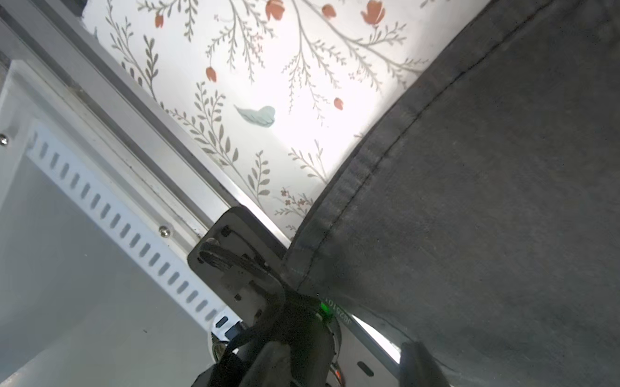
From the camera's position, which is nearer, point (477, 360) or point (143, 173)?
point (477, 360)

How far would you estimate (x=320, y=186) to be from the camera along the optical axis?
211mm

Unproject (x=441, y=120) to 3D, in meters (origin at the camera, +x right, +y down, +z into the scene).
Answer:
(0.074, -0.038, 0.167)

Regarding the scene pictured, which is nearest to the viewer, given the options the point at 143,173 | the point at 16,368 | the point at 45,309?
the point at 143,173

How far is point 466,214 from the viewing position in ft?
0.603

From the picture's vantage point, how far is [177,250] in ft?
0.891

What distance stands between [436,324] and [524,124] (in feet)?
0.448

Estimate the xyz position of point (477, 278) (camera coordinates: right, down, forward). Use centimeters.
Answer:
(10.9, 5.1, 19.5)

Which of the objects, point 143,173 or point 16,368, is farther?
point 16,368

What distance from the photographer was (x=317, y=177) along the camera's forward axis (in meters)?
0.210

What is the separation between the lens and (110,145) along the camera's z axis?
257 mm

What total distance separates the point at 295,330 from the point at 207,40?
19.1 centimetres

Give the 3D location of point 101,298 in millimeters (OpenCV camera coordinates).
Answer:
(-197, 93, 324)

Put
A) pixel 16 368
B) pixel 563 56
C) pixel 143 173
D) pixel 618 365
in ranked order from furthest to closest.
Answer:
1. pixel 16 368
2. pixel 143 173
3. pixel 618 365
4. pixel 563 56

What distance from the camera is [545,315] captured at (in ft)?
0.615

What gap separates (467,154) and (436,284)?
0.086m

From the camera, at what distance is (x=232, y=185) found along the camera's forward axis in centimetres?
23.3

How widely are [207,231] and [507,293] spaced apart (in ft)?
0.711

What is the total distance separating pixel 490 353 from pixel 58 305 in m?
0.404

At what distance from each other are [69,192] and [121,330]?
137 millimetres

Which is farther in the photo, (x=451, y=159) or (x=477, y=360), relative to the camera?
(x=477, y=360)

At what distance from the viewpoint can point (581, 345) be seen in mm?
187

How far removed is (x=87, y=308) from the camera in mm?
337
